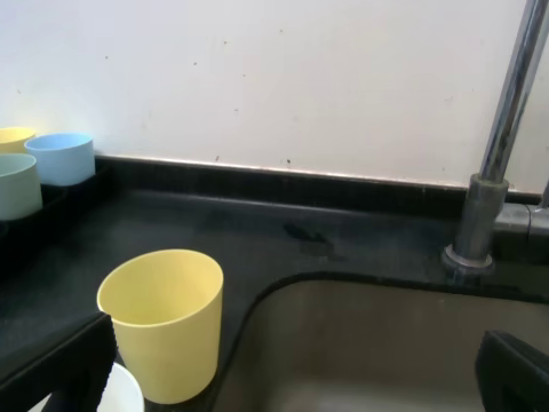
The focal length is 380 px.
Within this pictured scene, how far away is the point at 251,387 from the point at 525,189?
0.411 metres

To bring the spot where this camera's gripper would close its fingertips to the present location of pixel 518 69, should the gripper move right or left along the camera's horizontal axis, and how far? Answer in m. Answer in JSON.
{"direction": "right", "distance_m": 0.206}

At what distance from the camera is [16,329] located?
0.324m

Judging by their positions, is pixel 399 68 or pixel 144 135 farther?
pixel 144 135

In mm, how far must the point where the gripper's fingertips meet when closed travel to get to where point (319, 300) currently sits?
306

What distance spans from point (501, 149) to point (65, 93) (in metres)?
0.545

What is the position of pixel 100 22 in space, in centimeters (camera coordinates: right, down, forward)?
(-21.6, -22.8, 47.8)

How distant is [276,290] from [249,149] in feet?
0.714

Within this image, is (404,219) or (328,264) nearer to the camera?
(328,264)

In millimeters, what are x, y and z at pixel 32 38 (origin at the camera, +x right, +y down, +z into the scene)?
(-314, -218, 505)

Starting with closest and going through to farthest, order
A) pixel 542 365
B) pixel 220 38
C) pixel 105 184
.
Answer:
pixel 542 365
pixel 220 38
pixel 105 184

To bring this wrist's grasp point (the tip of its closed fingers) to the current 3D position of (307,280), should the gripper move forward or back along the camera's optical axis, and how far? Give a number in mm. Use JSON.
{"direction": "forward", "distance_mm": 287}

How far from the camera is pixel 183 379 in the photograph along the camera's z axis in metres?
0.243

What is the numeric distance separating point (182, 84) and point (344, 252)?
29.7cm

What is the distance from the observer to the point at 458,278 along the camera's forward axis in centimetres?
37.7

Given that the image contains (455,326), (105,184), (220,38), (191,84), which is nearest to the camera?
(455,326)

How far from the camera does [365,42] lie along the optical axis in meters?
0.428

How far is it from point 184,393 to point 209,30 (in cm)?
39.4

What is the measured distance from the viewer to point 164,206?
52.4 cm

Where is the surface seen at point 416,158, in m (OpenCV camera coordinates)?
(0.184, -0.061, 0.473)

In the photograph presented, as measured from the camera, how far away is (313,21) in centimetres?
42.9

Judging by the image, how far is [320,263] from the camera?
15.88 inches

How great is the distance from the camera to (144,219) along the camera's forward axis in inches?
19.36

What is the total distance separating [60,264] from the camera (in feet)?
1.329

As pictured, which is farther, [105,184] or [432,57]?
[105,184]

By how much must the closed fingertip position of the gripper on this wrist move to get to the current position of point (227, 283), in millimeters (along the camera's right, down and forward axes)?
(-53, 42, 280)

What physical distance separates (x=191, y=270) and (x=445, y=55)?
1.196 feet
